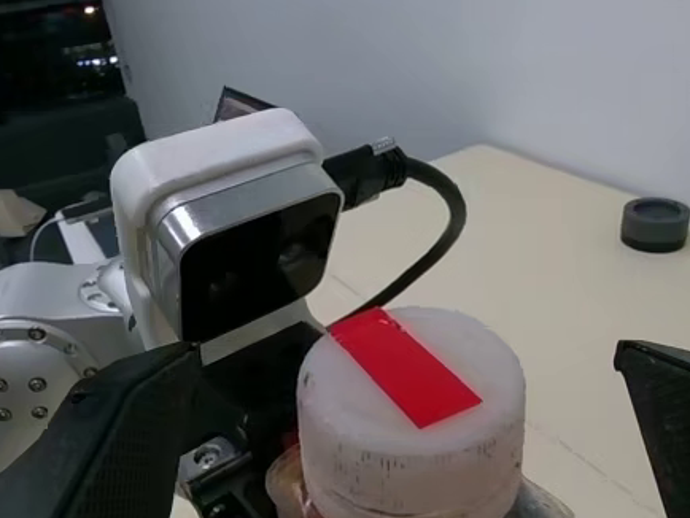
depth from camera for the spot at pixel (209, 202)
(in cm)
About 13.2 cm
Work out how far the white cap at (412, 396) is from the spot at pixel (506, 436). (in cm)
About 1.5 cm
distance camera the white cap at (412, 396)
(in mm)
About 96 mm
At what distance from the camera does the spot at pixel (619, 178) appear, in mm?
About 719 mm
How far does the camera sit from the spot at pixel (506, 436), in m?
About 0.092 m
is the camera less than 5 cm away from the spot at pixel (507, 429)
No
